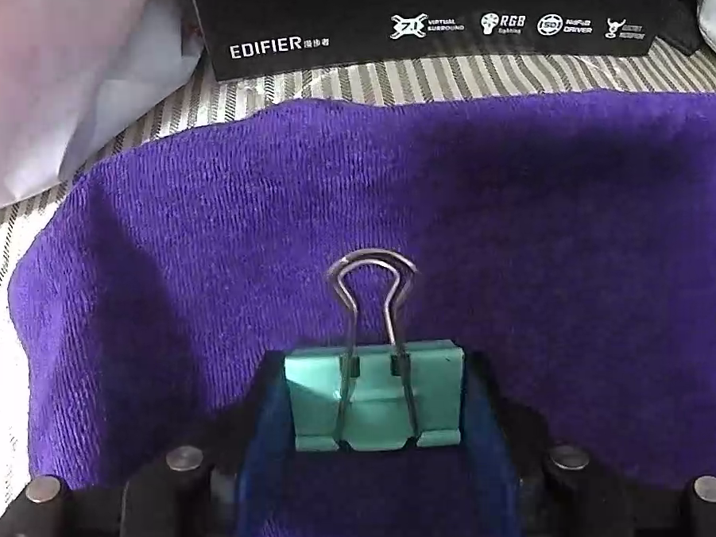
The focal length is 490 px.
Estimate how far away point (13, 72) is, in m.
0.11
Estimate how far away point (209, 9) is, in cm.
15.8
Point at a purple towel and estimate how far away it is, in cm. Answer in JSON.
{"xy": [597, 239], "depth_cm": 14.7}
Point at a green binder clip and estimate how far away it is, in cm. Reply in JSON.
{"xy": [399, 393], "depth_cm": 10.9}
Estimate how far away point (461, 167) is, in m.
0.14
